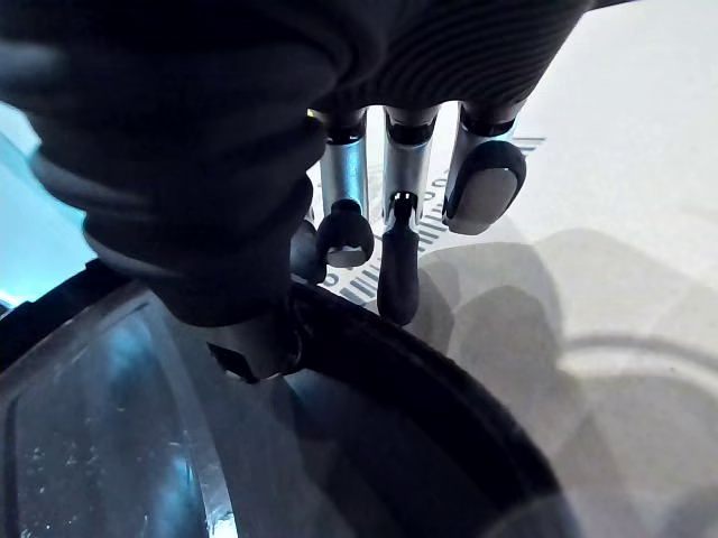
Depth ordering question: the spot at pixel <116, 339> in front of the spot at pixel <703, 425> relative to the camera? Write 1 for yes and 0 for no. 0
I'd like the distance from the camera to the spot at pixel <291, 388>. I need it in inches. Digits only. 4.8
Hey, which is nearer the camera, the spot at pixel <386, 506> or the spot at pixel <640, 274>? spot at pixel <386, 506>
